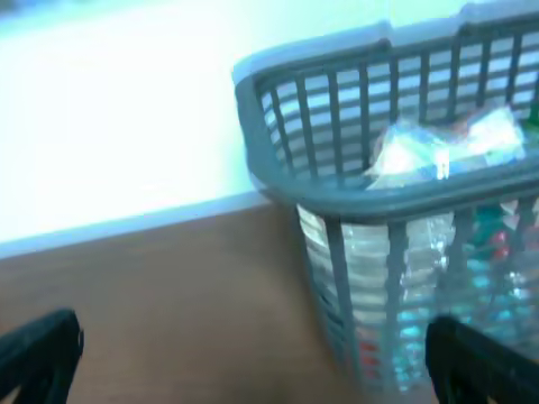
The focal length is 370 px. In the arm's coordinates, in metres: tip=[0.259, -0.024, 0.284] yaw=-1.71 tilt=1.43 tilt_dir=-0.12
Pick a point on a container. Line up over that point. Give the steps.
Container: pixel (420, 201)
Spot straight below the gripper: below the image
Gap right in the image ≈ 0.072 m
Gap up in the image ≈ 0.074 m
Image right, in the arm's axes = (cos(yaw), sin(yaw)) = (cos(-1.71), sin(-1.71)) = (-0.139, -0.990)
Image up, in the arm's axes = (-sin(yaw), cos(yaw)) = (0.990, -0.139)
Move = gap right × image right + gap up × image up = 0.072 × (-0.139, -0.990) + 0.074 × (0.990, -0.139) = (0.063, -0.082) m
Goal = tip + move = (0.259, -0.024) + (0.063, -0.082) = (0.322, -0.106) m
Length of the move = √(0.063² + (-0.082)²) = 0.103 m
Lined up to begin with (within 0.02 m)? 0.103 ≥ 0.02, so no
